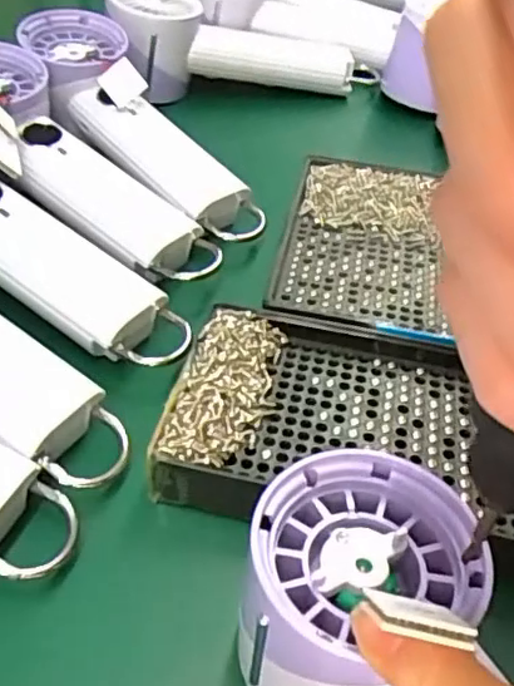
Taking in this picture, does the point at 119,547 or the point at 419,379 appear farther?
the point at 419,379

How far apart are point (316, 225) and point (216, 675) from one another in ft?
0.732

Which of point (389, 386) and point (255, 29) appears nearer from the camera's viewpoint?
point (389, 386)

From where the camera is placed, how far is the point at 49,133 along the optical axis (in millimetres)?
382

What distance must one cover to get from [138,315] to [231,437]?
70 millimetres

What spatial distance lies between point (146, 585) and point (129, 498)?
0.101 feet

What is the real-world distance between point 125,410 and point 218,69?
11.90 inches

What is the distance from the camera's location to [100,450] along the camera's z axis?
282 millimetres

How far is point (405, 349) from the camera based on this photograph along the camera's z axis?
1.040 feet

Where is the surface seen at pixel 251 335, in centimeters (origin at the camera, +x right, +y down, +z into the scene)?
(-0.2, -0.3, 30.5)

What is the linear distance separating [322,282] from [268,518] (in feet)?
0.555

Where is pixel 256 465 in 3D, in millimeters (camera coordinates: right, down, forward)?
(0, 44, 270)

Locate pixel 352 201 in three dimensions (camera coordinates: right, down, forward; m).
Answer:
(0.052, -0.076, 0.397)

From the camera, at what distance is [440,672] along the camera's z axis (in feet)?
0.533

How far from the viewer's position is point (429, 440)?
284 millimetres

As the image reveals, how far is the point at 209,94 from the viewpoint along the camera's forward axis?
516 mm

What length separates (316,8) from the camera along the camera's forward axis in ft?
1.893

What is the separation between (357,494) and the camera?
0.734 feet

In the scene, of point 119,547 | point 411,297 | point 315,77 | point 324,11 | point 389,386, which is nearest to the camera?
point 119,547

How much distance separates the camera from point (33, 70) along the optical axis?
40.2 cm

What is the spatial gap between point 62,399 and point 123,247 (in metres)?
0.102

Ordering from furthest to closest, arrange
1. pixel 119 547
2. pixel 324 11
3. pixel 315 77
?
pixel 324 11
pixel 315 77
pixel 119 547

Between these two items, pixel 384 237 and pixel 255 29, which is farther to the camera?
pixel 255 29
